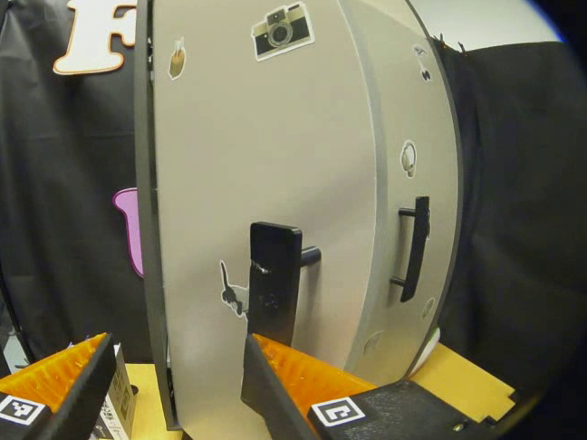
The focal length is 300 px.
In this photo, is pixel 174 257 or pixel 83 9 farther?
pixel 83 9

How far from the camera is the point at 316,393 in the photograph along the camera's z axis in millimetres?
92

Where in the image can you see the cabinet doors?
[275, 181]

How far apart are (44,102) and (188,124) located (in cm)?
53.3

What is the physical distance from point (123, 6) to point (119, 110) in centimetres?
34.9

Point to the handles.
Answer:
(274, 281)

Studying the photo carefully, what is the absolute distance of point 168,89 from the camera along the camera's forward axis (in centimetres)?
24.5

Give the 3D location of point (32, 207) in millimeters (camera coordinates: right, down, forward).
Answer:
(-574, -30, 452)

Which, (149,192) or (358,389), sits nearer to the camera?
(358,389)

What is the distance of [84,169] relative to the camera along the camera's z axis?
50.2 centimetres

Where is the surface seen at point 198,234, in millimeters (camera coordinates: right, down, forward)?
(-82, 15, 243)

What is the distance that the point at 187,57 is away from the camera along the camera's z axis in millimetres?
218

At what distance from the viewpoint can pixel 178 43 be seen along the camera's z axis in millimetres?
223

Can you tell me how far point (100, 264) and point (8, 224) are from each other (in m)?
0.254

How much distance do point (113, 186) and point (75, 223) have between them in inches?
5.39

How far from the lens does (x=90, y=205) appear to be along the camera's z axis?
20.54 inches

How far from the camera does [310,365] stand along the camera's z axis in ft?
0.378

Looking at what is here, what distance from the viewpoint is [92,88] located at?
47.0cm

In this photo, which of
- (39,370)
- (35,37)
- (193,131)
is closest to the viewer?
(39,370)
